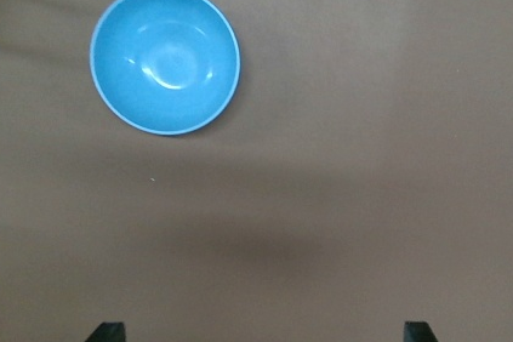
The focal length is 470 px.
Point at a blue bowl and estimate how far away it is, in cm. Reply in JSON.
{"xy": [164, 46], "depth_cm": 45.9}
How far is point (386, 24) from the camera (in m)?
0.484
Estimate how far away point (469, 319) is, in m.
0.544
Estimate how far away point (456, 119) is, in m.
0.506
